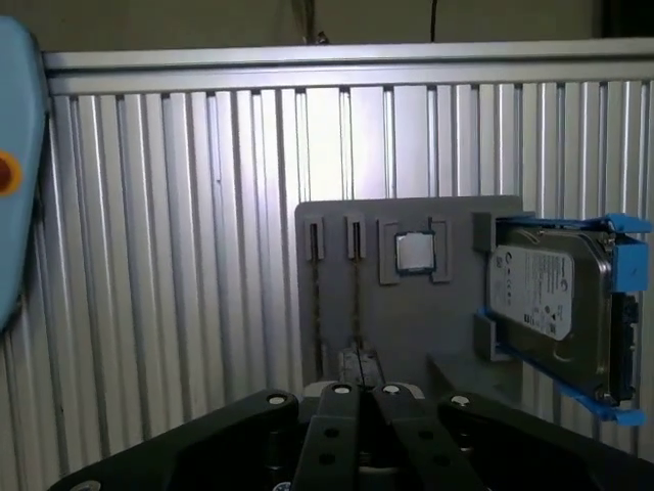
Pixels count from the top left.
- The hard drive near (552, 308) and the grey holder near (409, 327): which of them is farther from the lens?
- the grey holder
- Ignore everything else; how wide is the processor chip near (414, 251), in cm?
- 3.4 cm
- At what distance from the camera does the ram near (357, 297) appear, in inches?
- 14.2 in
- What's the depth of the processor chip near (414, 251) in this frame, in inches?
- 13.9 in
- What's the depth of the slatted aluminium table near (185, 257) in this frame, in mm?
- 366 mm
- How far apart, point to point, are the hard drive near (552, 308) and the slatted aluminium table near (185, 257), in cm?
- 29.8 cm
